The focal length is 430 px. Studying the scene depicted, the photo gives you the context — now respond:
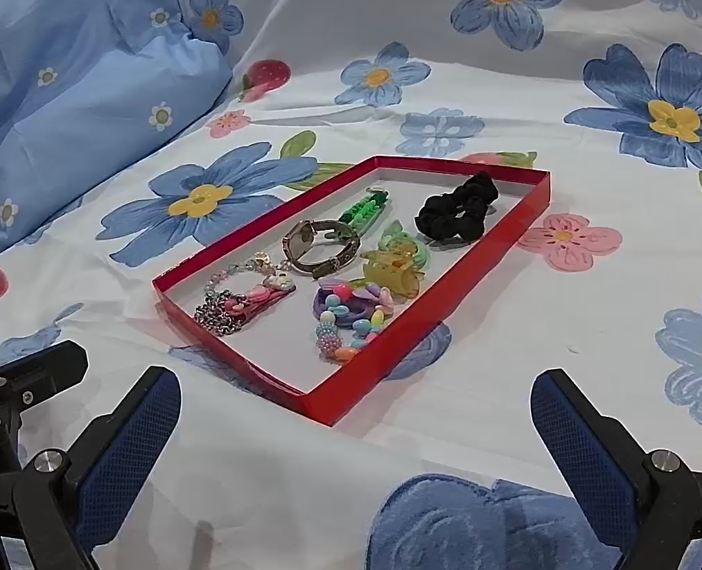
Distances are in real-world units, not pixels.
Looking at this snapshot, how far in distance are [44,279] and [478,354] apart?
455 millimetres

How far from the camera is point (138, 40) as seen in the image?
0.71 m

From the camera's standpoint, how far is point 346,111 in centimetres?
57.6

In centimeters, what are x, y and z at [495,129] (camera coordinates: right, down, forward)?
(17.2, -18.1, 45.9)

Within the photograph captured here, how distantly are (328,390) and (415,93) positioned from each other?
0.48m

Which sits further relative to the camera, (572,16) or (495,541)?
(572,16)

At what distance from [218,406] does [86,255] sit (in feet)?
1.13

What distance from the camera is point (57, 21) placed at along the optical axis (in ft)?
1.95

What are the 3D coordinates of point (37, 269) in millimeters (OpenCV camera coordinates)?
(-383, -10, 419)

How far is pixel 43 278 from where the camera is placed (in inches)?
15.79

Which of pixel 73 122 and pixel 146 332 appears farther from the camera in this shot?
pixel 73 122

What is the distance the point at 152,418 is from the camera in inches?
3.68

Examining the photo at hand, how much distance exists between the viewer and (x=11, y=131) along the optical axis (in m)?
0.53

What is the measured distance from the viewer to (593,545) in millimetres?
105

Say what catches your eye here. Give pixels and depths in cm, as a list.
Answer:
- red tray [329,413]: 20.2 cm
- pink charm [247,303]: 30.3 cm
- floral bedspread [550,131]: 42.0 cm
- watch [318,246]: 37.0 cm
- black scrunchie [457,206]: 35.7 cm

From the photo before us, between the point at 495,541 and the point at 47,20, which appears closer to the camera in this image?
the point at 495,541

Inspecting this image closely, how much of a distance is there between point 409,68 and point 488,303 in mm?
452

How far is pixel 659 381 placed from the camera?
179mm
